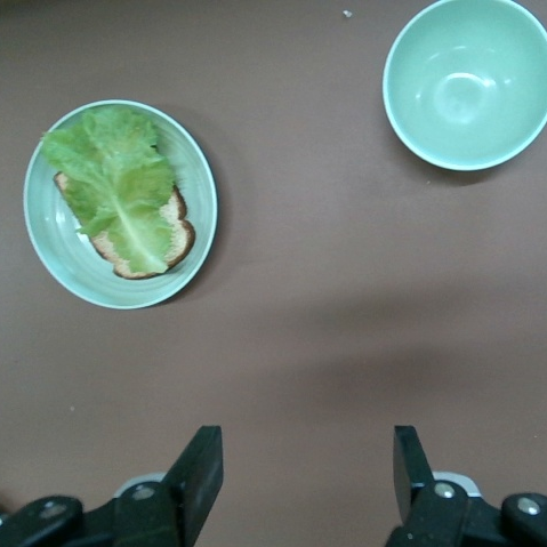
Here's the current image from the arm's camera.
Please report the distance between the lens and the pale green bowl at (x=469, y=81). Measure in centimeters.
38.4 cm
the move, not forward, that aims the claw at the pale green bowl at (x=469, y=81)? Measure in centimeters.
right by 12.8 cm, up by 21.4 cm
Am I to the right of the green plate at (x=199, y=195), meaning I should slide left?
yes
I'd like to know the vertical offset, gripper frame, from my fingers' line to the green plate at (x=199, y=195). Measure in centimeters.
up by 12.0 cm
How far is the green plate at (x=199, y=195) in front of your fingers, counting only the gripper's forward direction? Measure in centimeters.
28.2 cm
